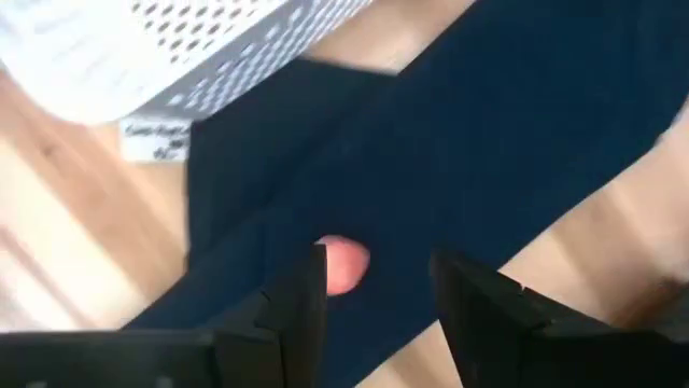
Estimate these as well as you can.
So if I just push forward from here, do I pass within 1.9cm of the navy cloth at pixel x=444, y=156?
no
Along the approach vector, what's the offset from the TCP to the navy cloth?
about 9.8cm
